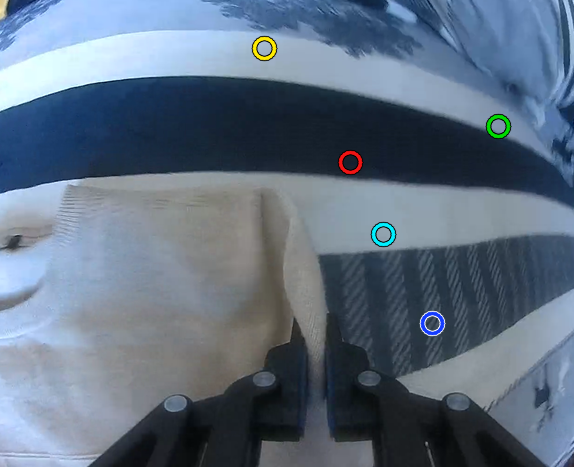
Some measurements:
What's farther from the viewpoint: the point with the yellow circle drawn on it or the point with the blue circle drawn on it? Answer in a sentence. It's the point with the yellow circle drawn on it.
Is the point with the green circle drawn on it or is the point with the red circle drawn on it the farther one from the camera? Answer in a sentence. The point with the green circle drawn on it, by depth.
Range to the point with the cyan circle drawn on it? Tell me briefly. Estimated at 231 mm.
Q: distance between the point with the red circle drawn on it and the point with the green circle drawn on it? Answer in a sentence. That's roughly 320 mm.
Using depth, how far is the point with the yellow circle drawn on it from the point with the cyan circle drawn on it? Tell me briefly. Roughly 231 mm in a straight line.
